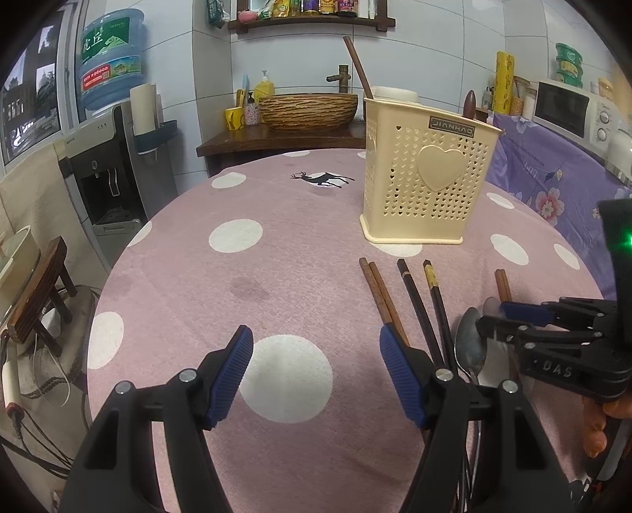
(1) Need depth of point (287, 354) from the camera. [millimeters]
Solution: approximately 169 mm
(2) Need depth of point (353, 274) from the camera. [millimeters]
Solution: approximately 233 mm
(3) Need depth of point (520, 222) from the camera. [millimeters]
Solution: approximately 326 mm
(4) Need depth of point (348, 92) from the camera. [millimeters]
Solution: approximately 956 mm
(5) Need depth of point (296, 303) from the camera. [millimeters]
Solution: approximately 206 mm
(6) Need depth of point (458, 251) from the camera. [millimeters]
Solution: approximately 260 mm
